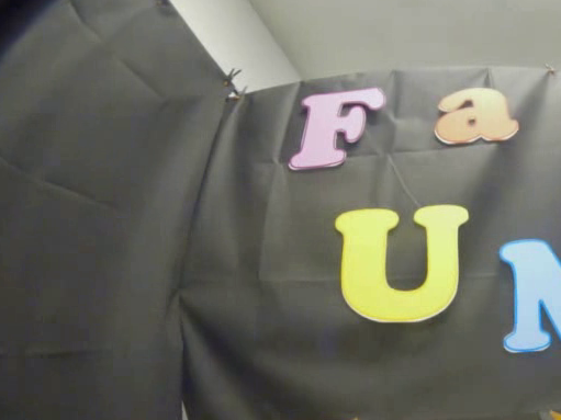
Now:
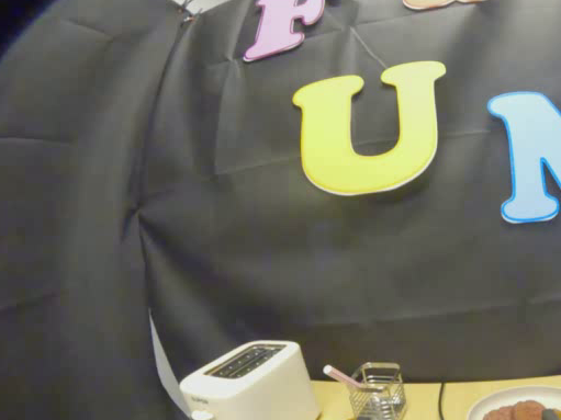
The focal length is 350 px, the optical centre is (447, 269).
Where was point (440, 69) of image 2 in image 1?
[464, 215]
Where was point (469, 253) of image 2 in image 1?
[476, 374]
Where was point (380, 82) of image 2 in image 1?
[412, 221]
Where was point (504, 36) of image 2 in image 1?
[519, 178]
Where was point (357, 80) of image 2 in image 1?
[393, 216]
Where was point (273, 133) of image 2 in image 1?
[315, 249]
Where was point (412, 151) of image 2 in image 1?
[436, 291]
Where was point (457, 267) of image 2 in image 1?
[465, 383]
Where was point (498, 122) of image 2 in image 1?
[508, 267]
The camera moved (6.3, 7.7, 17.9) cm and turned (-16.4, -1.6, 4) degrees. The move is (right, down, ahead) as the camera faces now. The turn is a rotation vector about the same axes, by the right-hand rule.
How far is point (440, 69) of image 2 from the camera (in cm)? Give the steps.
Same point in image 1: (464, 215)
Lens distortion: too large to triangulate
Estimated depth ~ 66.4 cm
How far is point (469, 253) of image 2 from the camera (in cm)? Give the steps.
Same point in image 1: (476, 374)
Lens distortion: too large to triangulate
Estimated depth ~ 69.8 cm
